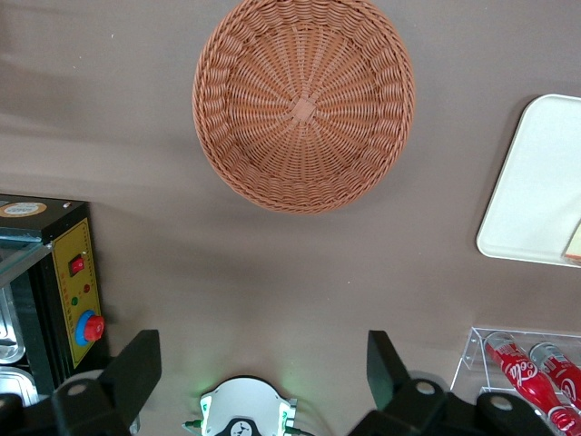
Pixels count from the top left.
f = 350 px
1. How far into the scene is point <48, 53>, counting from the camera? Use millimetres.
486 millimetres
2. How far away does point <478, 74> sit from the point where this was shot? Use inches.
19.7 inches
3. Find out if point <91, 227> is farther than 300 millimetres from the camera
yes
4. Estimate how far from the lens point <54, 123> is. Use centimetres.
52.3 centimetres
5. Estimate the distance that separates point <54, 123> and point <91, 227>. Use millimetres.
171 millimetres
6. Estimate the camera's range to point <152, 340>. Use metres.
0.142 metres
